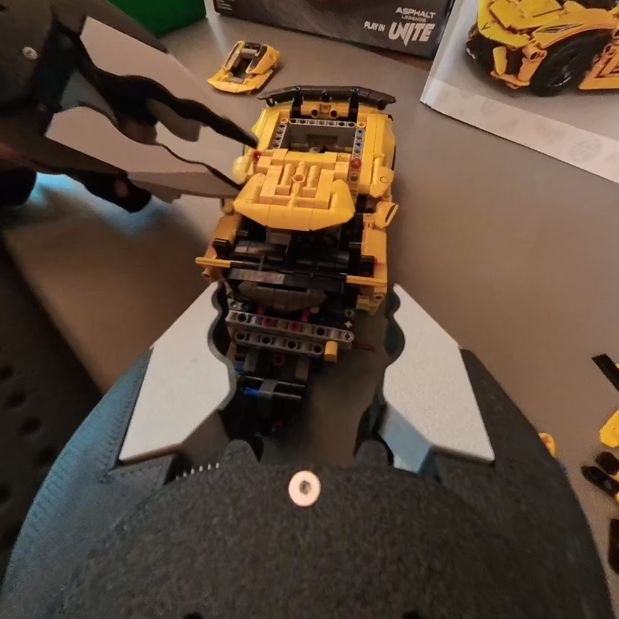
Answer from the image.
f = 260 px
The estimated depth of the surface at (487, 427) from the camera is 6.4 centimeters.
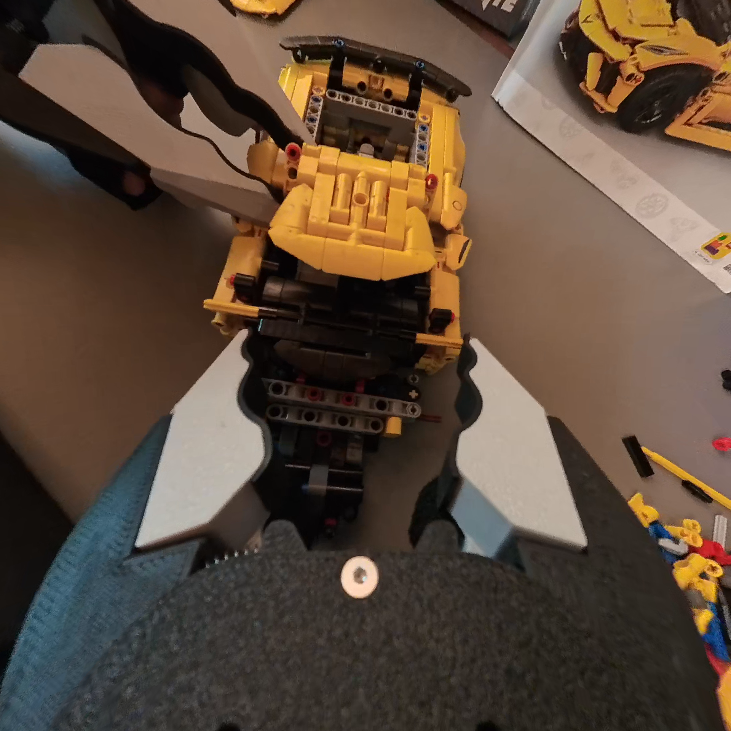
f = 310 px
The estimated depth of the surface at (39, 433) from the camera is 14.3 centimeters.
